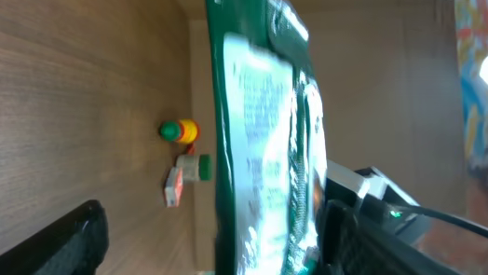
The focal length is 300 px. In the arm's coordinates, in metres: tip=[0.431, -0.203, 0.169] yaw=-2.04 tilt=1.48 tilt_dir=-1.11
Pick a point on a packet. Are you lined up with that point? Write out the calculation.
Packet: at (263, 89)
Going straight down, the gripper lands: left of the image
Error right in the image ≈ -0.022 m, ignoring height (the point only appears right of the landing spot because of the viewpoint)
Error up in the image ≈ 0.032 m
Image right, in the arm's axes = (cos(yaw), sin(yaw)) = (cos(-2.04), sin(-2.04)) = (-0.452, -0.892)
Image up, in the arm's axes = (-sin(yaw), cos(yaw)) = (0.892, -0.452)
Move = error right × image right + error up × image up = -0.022 × (-0.452, -0.892) + 0.032 × (0.892, -0.452) = (0.038, 0.005) m
Goal = tip + move = (0.431, -0.203) + (0.038, 0.005) = (0.469, -0.198) m
Distance to move = √(0.038² + 0.005²) = 0.038 m
Lined up (within 0.02 m)? 0.038 ≥ 0.02, so no
